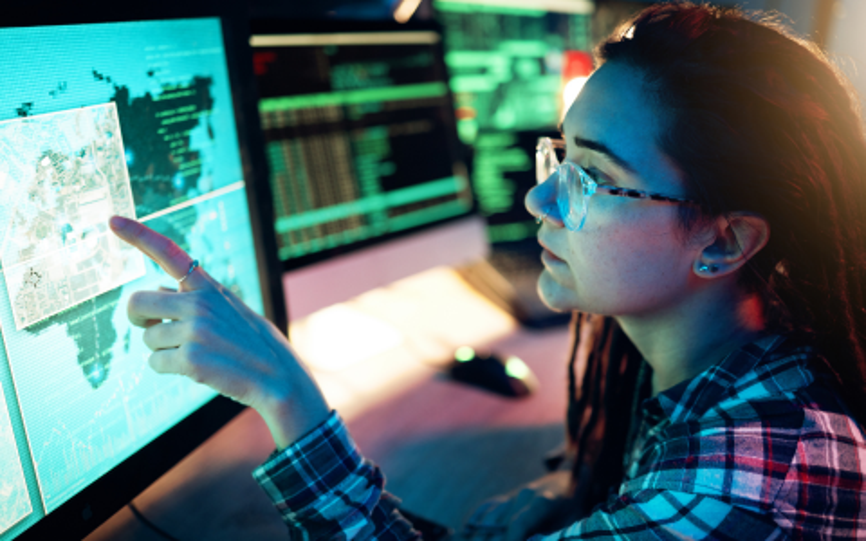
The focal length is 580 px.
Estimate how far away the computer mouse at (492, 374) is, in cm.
95.5
